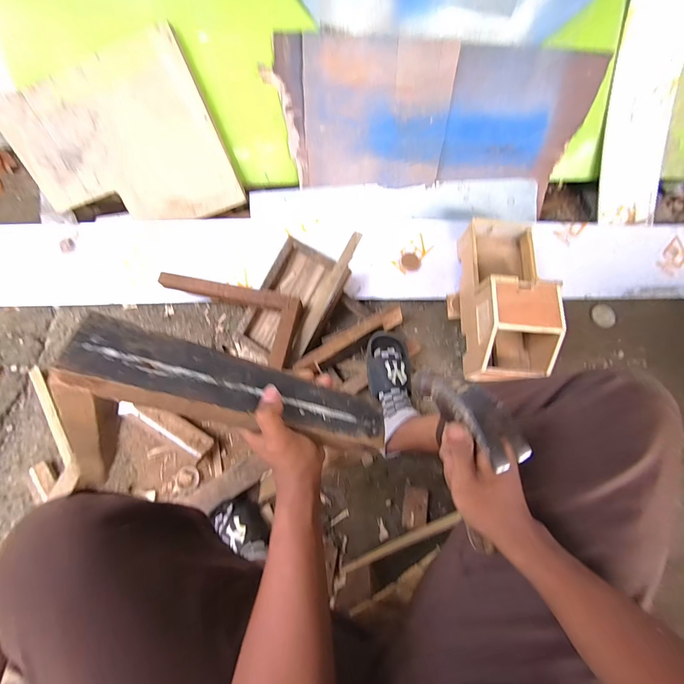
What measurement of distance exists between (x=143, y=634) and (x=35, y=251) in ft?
3.465

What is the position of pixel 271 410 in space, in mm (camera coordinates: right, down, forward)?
(-63, 61, 296)

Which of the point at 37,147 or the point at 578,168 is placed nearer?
the point at 37,147

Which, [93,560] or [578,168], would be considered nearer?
[93,560]

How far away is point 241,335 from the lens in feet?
2.906

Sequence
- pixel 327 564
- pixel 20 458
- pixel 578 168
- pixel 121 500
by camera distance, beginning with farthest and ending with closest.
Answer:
pixel 578 168, pixel 20 458, pixel 327 564, pixel 121 500

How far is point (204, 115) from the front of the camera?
0.831 metres

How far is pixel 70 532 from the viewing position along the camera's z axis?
28.3 cm

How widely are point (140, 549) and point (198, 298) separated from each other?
72.6 centimetres

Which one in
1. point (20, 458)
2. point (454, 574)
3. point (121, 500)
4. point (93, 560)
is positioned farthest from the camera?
point (20, 458)

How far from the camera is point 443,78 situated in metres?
0.840

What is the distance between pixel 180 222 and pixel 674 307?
56.21 inches

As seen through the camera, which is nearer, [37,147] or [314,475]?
[314,475]

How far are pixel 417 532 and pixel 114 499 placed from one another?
0.620 m

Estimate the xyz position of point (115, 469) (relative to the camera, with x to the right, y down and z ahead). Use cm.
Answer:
(-52.8, 29.6, 77.3)

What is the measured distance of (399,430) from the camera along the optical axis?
70.6 centimetres

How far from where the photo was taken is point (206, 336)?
91.2cm

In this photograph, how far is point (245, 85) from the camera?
0.842m

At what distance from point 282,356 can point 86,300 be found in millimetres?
605

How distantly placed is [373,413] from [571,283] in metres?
0.881

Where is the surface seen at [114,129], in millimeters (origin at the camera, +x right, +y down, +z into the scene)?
(-574, -535, 838)

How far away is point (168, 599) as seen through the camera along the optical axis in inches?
11.72

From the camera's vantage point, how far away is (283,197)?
950 mm
